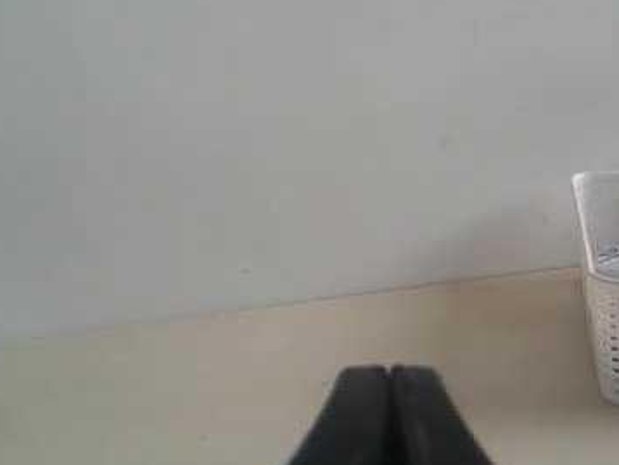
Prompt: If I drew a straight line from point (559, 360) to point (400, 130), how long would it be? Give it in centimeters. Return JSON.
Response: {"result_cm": 21.5}

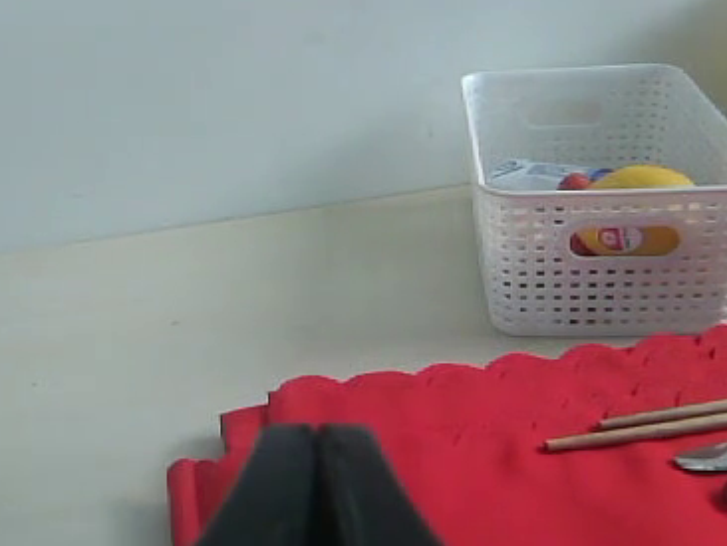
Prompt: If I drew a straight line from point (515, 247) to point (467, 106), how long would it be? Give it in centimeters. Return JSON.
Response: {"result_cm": 16.1}

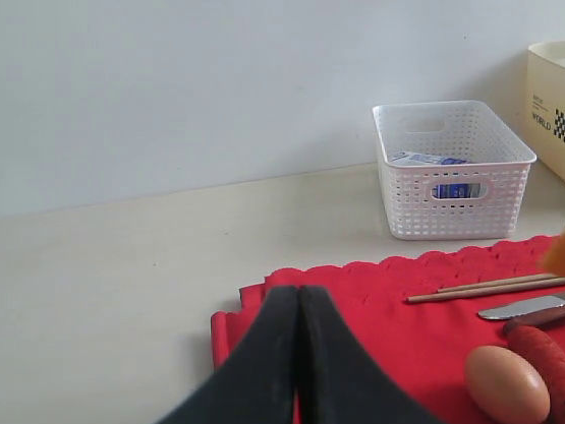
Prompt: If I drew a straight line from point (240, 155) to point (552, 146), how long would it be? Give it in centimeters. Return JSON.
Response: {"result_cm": 44.0}

